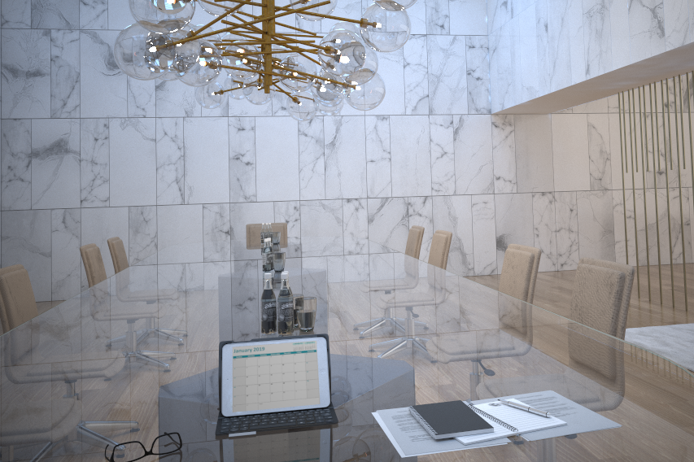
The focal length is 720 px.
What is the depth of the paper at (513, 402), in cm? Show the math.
Edges: (482, 436), (607, 428)
Real size: about 27.3 cm
Apparent size = sqrt((607 - 482)^2 + (436 - 428)^2) = 125 px
Depth = focal length * real size / apparent size = 720 * 27.3 / 125 = 157.2 cm
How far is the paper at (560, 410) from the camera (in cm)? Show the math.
Edges: (524, 438), (619, 423)
Real size: about 20.9 cm
Apparent size = sqrt((619 - 524)^2 + (438 - 423)^2) = 96 px
Depth = focal length * real size / apparent size = 720 * 20.9 / 96 = 156.7 cm
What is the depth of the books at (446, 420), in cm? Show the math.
Edges: (410, 407), (493, 431)
Real size: about 18.3 cm
Apparent size = sqrt((493 - 410)^2 + (431 - 407)^2) = 86 px
Depth = focal length * real size / apparent size = 720 * 18.3 / 86 = 153.2 cm
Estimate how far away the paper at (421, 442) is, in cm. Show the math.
Edges: (372, 413), (509, 441)
Real size: about 29.2 cm
Apparent size = sqrt((509 - 372)^2 + (441 - 413)^2) = 140 px
Depth = focal length * real size / apparent size = 720 * 29.2 / 140 = 150.2 cm
